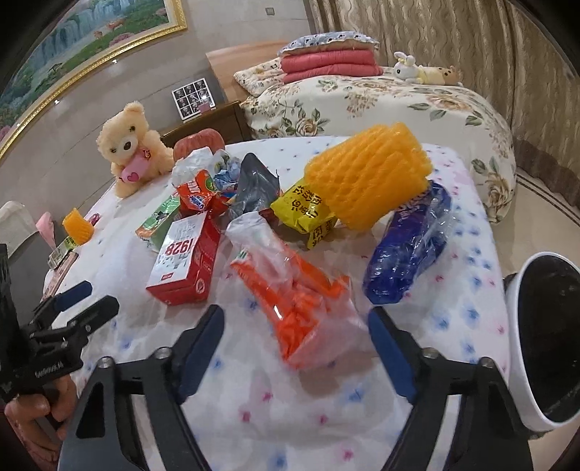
distance camera the surface at column 440, row 372
A rough figure will do.
=> approximately 2 in
Which one is closer up, the surface at column 396, row 176 or the surface at column 132, row 330?
=> the surface at column 396, row 176
What's the z-distance of the surface at column 349, row 111 from the camera? A rough figure will do.
=> approximately 30 in
Relative to the camera, is the surface at column 434, row 338 nearer than the surface at column 305, row 207?
=> yep
